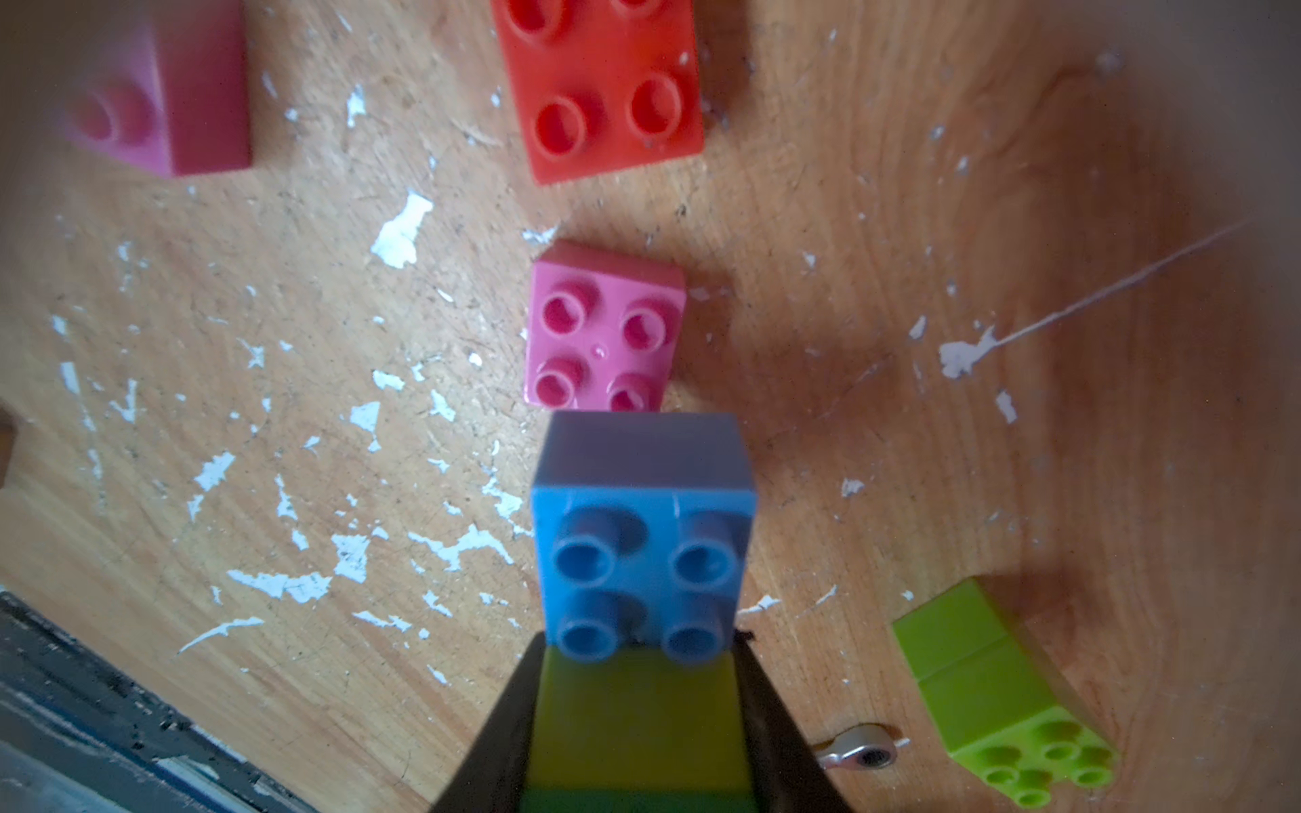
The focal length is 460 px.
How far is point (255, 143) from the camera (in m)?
0.10
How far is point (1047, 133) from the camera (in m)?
0.09
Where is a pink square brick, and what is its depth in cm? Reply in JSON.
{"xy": [607, 306], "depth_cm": 9.3}
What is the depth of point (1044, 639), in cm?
15.7
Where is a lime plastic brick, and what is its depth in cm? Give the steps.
Position in the image: (634, 718)
Endpoints: (534, 717), (743, 725)
Apparent span = sqrt((743 - 534)^2 + (725 - 717)^2) = 209 px
True span ≈ 3.2 cm
Depth = focal length * true span / apparent span = 460 * 3.2 / 209 = 7.0 cm
